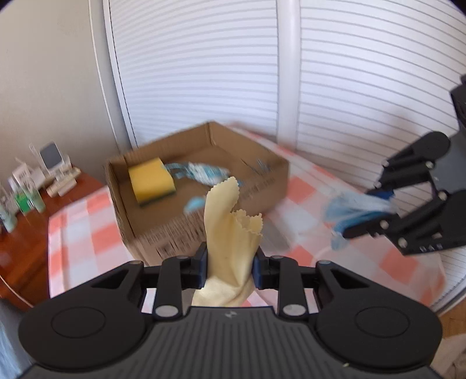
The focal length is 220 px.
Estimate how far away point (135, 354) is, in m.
0.038
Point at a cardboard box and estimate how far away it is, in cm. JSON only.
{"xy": [156, 231], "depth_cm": 22.8}
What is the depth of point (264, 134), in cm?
58.2
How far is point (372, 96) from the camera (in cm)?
33.6
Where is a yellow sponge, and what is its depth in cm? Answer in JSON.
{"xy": [151, 180], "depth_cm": 34.6}
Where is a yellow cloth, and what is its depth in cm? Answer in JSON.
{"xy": [233, 234], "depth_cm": 13.1}
